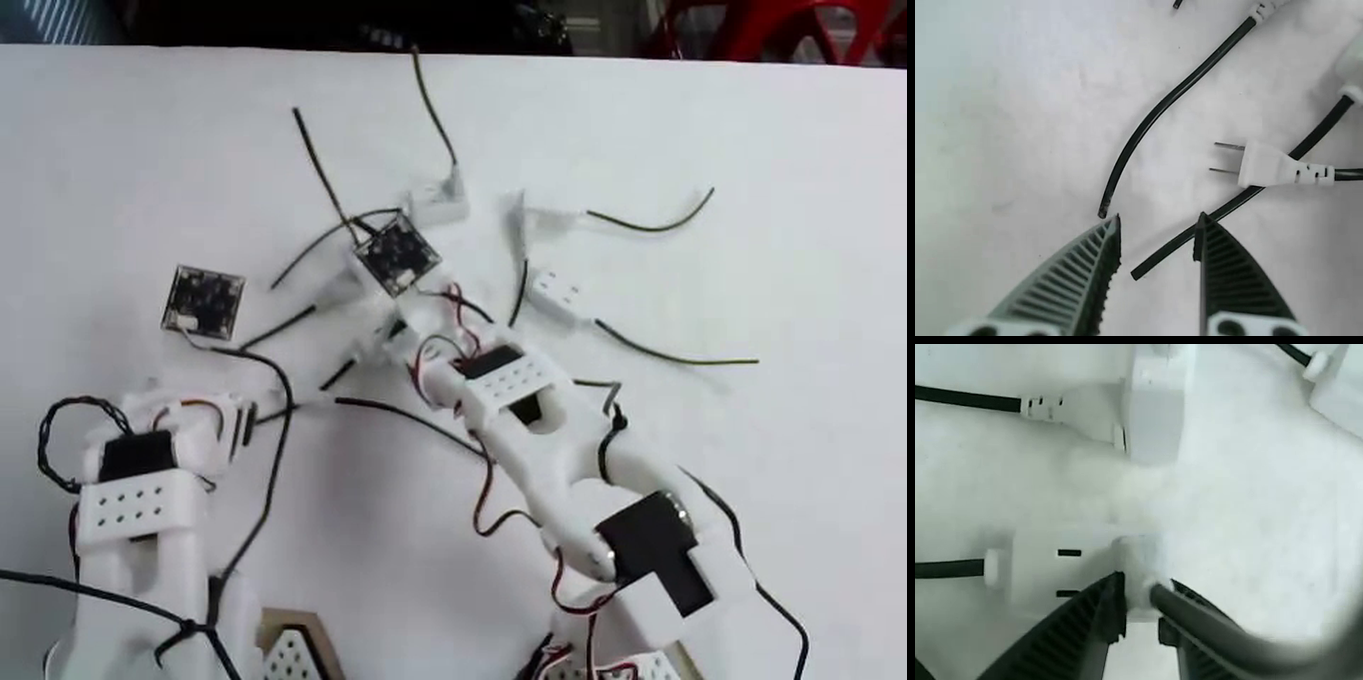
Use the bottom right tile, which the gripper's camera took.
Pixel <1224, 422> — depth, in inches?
about 6.6 in
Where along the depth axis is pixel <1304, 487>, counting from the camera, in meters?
about 0.165 m
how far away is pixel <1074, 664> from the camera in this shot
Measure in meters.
about 0.094 m
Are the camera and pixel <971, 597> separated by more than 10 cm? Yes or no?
yes
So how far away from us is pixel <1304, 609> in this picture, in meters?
about 0.155 m
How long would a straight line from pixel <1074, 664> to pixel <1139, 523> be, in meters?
about 0.069 m
